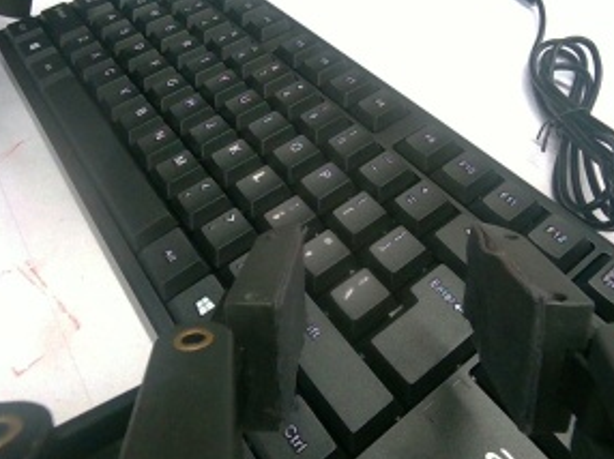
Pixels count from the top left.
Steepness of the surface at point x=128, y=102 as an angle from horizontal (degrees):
2
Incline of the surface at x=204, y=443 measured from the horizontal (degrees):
29
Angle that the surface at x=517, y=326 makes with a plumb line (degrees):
5
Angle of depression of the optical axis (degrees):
52
